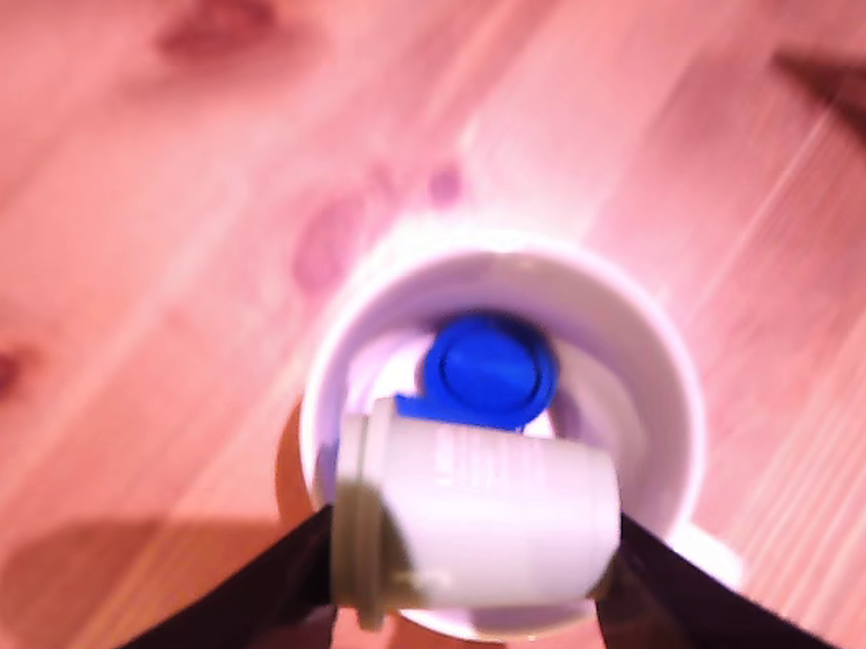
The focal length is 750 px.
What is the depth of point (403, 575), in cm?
9.9
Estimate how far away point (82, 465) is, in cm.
21.8
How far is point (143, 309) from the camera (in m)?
0.224
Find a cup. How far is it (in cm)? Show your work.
Position in the image: (454, 515)
Endpoints: (334, 511), (619, 532)
Span in the image = √((619 − 334)² + (532 − 511)²) = 286 px
Actual span ≈ 4.0 cm
Distance from the camera = focal length × actual span / span in the image = 750 × 4.0 / 286 = 10.5 cm
